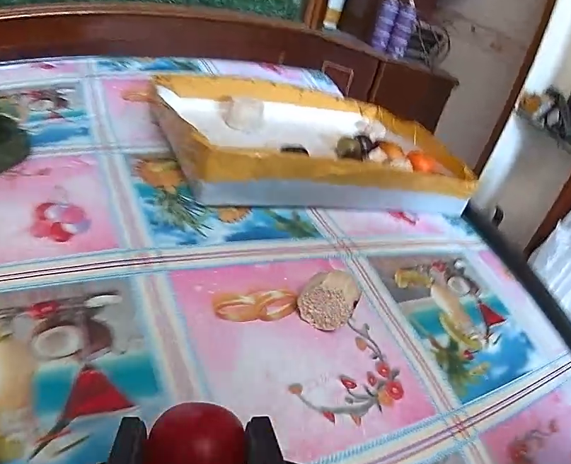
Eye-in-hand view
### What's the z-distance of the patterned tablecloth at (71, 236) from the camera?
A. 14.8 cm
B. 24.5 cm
B. 24.5 cm

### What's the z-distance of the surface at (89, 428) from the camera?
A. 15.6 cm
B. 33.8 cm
A. 15.6 cm

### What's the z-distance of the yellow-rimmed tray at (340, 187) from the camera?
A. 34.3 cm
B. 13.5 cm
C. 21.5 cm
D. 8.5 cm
A. 34.3 cm

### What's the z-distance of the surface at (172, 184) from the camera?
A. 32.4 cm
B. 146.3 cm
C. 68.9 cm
A. 32.4 cm

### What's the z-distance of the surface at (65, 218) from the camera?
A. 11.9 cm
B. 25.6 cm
B. 25.6 cm

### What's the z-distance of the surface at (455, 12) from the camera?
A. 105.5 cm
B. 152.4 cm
B. 152.4 cm

